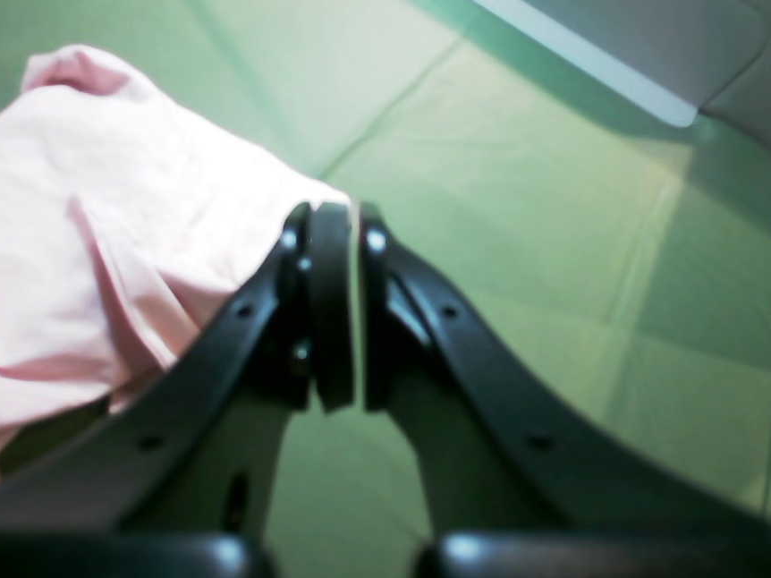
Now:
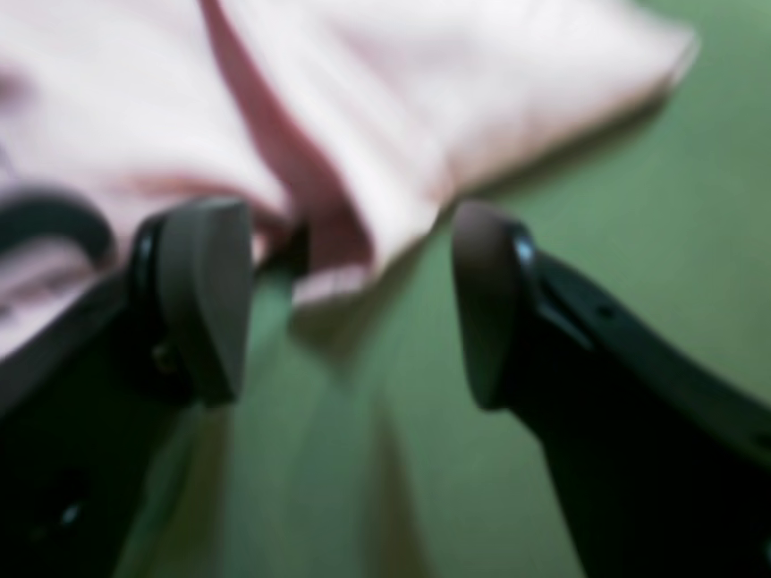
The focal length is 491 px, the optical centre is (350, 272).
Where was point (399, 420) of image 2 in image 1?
hidden
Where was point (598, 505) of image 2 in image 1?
on the gripper
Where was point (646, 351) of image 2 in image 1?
on the gripper
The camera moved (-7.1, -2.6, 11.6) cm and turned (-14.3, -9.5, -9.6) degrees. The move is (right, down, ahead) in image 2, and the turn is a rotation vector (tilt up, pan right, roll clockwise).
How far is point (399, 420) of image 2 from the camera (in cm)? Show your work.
Match in image 1: hidden, so can't triangulate
Estimated depth ~ 15.9 cm
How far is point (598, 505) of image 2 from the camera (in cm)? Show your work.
Match in image 1: it moves with the camera, so can't triangulate
Estimated depth ~ 7.2 cm
